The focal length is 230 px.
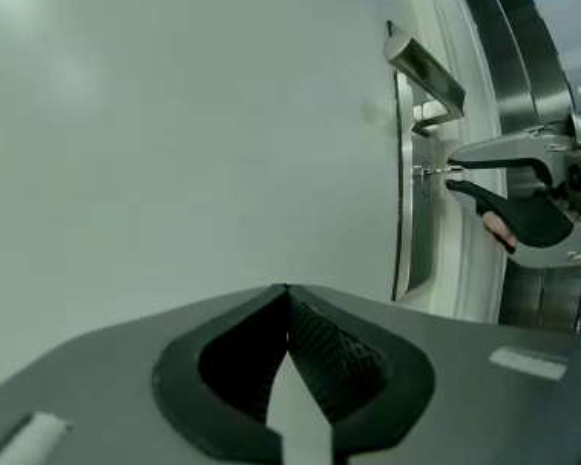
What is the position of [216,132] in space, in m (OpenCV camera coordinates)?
(-0.043, -0.056, 0.121)

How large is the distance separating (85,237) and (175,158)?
6.2 cm

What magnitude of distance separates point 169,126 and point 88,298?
0.332 ft

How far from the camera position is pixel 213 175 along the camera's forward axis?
12.4 centimetres

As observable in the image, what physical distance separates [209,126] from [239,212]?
0.176 ft

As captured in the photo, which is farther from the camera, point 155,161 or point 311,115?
point 311,115

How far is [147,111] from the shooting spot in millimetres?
100

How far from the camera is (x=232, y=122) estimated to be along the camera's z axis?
0.124 meters

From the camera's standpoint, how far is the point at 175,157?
0.112 meters

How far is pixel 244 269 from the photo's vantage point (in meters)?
0.140

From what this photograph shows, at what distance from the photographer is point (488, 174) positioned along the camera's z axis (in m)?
0.251

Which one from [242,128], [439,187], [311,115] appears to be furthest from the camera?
[439,187]

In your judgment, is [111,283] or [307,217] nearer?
[111,283]

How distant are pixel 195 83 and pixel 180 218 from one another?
0.079m

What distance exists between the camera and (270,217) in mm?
145

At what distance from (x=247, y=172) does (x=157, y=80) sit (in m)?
0.076

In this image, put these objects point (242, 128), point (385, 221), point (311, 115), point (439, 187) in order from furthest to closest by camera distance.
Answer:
point (439, 187) → point (385, 221) → point (311, 115) → point (242, 128)

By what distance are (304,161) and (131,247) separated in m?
0.118

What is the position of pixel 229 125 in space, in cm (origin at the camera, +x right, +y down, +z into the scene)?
(-3.7, -6.3, 12.4)

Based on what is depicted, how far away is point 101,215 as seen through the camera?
0.098 metres

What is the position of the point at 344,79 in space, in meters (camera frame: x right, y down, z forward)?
(0.047, -0.129, 0.166)

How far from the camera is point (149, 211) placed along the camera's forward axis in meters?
0.109

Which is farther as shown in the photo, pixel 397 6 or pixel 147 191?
pixel 397 6
